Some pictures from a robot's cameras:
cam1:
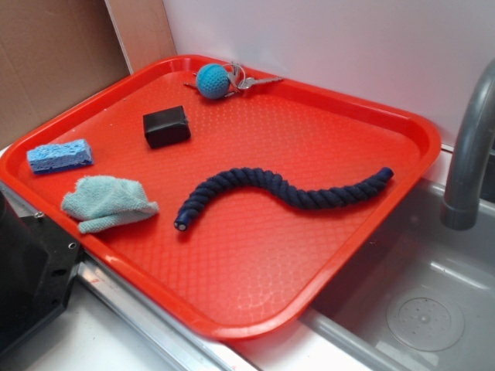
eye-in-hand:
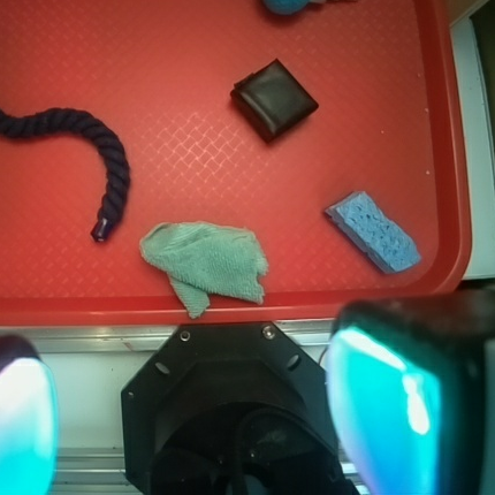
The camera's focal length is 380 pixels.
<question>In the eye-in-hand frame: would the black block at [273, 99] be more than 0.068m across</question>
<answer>no</answer>
